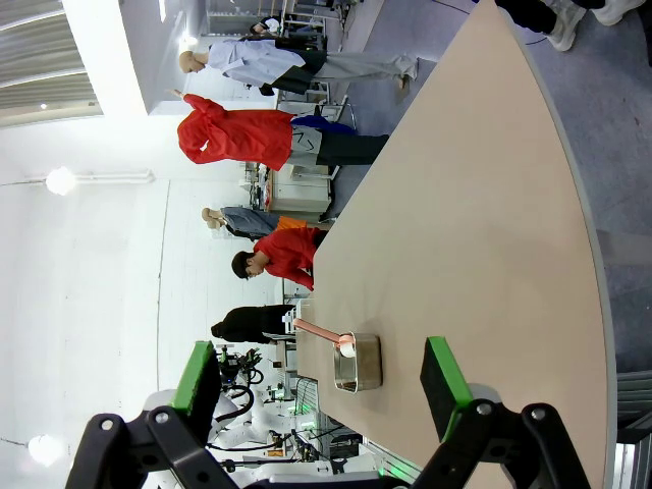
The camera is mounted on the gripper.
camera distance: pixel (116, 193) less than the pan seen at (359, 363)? no
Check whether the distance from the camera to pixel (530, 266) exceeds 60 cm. no
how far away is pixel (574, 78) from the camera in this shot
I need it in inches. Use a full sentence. The camera is separated from pixel (574, 78) by 42.9 in.
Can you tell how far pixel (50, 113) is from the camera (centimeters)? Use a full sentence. From the lens, pixel (50, 113) is about 369.1 cm away.
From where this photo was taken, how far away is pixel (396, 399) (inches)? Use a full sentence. Pixel (396, 399) lies at roughly 24.4 in from the camera.
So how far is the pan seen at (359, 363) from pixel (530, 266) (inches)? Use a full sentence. Going straight from the pan seen at (359, 363) to pixel (530, 266) covers 17.0 in.
